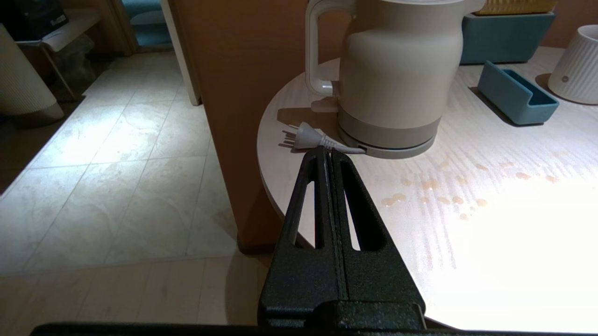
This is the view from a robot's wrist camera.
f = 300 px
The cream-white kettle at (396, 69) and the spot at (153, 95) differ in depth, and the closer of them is the cream-white kettle at (396, 69).
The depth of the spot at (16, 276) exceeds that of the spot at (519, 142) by 0.75 m.
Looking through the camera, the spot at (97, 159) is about 1.64 m away.
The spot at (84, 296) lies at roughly 1.12 m from the camera.
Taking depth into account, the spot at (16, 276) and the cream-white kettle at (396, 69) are 1.57 m apart.
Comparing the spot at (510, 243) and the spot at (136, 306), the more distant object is the spot at (136, 306).
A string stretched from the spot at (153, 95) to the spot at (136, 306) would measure 1.51 m.
